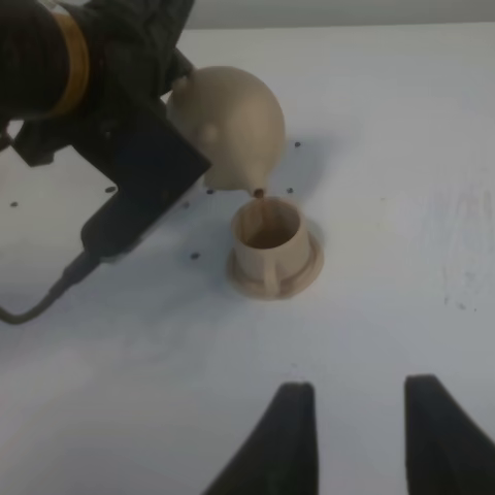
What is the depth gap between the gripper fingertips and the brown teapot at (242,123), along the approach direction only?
25.5 cm
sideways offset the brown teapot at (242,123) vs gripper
left: 5.2 cm
